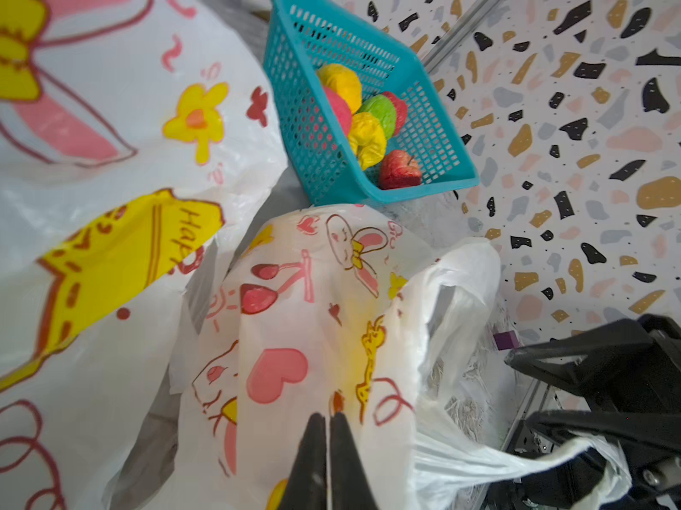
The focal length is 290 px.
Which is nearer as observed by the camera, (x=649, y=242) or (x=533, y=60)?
(x=649, y=242)

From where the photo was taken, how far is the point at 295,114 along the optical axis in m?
0.33

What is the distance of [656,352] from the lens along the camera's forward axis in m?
0.19

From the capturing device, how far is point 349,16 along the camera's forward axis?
39.7cm

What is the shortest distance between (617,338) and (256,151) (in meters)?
0.25

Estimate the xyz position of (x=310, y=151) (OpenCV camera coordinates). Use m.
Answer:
(-0.034, -0.108, 0.326)

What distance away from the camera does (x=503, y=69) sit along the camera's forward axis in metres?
0.65

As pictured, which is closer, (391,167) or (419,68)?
(391,167)

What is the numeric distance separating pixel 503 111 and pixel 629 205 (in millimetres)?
296

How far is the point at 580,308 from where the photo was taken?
2.029ft

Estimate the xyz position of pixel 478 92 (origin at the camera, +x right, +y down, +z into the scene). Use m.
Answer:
(0.320, -0.354, 0.690)

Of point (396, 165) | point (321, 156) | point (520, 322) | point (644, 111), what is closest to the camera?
point (321, 156)

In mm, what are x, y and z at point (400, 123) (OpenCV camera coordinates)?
(105, -218, 518)

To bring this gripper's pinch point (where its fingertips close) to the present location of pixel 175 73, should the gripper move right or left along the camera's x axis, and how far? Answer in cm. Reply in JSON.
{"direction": "left", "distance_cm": 4.7}

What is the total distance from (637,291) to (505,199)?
0.936ft

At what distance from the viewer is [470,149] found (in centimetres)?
71.9

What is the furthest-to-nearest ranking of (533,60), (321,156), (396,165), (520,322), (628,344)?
(520,322) > (533,60) > (396,165) > (321,156) > (628,344)

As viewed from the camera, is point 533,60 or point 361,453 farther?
point 533,60

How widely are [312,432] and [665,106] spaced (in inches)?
29.77

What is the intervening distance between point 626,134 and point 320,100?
1.983ft

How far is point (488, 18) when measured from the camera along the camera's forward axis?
656 millimetres

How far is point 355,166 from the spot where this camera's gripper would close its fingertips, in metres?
0.22

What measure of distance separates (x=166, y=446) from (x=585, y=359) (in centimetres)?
29.1

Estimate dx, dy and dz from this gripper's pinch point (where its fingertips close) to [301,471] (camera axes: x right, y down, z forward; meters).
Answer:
(-0.006, -0.005, -0.026)

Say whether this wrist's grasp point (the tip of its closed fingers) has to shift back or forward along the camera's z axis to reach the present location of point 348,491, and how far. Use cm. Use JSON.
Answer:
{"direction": "back", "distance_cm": 3.2}

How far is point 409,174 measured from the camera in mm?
453

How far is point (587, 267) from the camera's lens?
1.978ft
